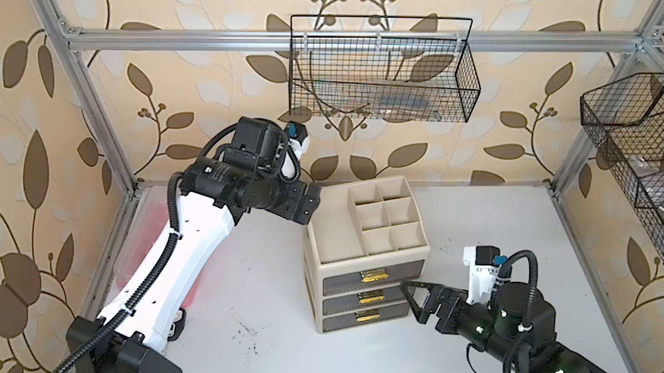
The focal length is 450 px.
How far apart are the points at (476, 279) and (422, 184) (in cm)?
59.7
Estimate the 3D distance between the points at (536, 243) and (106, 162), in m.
1.111
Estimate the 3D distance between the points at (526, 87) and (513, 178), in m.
0.288
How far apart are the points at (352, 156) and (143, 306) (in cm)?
83.6
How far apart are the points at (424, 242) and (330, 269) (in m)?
0.174
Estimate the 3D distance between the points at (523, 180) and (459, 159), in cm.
21.0
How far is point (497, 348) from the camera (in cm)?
62.3
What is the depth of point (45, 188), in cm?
91.6
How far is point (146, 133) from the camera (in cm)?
114.1
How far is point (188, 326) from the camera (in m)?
0.977
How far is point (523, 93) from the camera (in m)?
1.058
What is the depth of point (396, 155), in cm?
120.3
